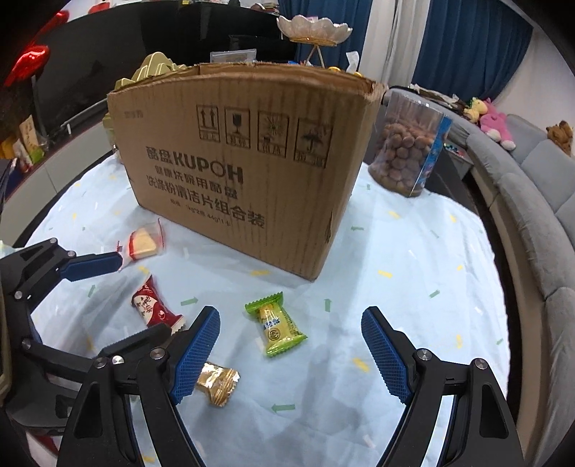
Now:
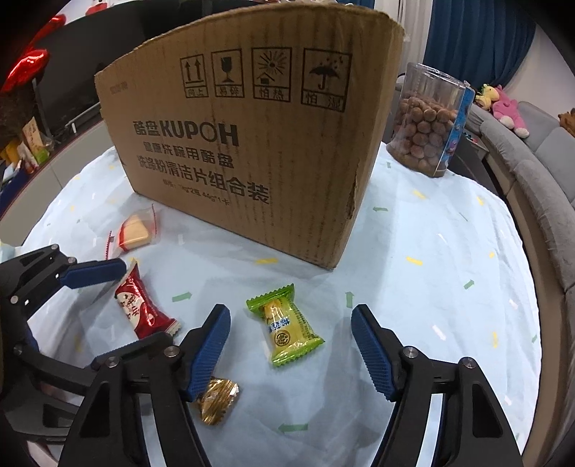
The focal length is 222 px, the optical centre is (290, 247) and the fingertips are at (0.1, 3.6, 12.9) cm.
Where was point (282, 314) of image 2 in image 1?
[274, 315]
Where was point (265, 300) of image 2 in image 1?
[260, 305]
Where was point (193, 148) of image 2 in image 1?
[203, 179]
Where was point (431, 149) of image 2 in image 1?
[408, 172]
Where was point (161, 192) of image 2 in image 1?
[168, 209]
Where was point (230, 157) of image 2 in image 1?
[235, 191]
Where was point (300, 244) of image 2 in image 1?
[288, 260]
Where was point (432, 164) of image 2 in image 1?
[409, 185]
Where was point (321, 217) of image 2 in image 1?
[305, 242]
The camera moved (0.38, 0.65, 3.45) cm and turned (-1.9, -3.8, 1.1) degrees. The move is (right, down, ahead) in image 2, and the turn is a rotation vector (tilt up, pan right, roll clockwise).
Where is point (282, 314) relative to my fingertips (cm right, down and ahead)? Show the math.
Same point in image 1: (274, 315)
Lens distortion: small
With the camera's turn undone = (274, 315) rotated by (1.9, 3.8, -1.1) degrees = (290, 307)
Disparity in x = 290 - 282 = 8 px, too small to triangulate
Estimated depth ~ 12.1 cm
Right of the camera ~ -0.5 cm
Down from the camera ~ 3.8 cm
From the fingertips = (right, down, depth) - fingertips = (-0.5, 3.8, 12.1) - (0.1, 3.6, 12.9) = (-0.6, 0.2, -0.8) cm
If I closed now, would that point be between the fingertips? yes
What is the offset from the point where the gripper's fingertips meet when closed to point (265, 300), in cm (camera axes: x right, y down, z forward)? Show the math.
Same point in image 1: (260, 305)
Lens distortion: small
With the camera's turn undone = (260, 305) rotated by (1.9, 3.8, -1.1) degrees = (276, 297)
Disparity in x = 276 - 265 = 11 px
Pixels from centre = 276 - 290 = -14 px
Depth = (focal length * move right - pixels from centre * move ahead) / disparity = (222 * 0.38 - (-14) * 3.45) / 11 = (84.36 - (-48.3)) / 11 = 132.66 / 11 = 12.1 cm
Right of the camera = (x - centre x) * depth / focal length = (265 - 290) * 12.1 / 222 = -1.4 cm
Down from the camera = (y - centre y) * depth / focal length = (300 - 247) * 12.1 / 222 = 2.9 cm
From the fingertips = (right, down, depth) - fingertips = (-1.4, 2.9, 12.1) - (0.1, 3.6, 12.9) = (-1.5, -0.7, -0.8) cm
If I closed now, would that point be between the fingertips? yes
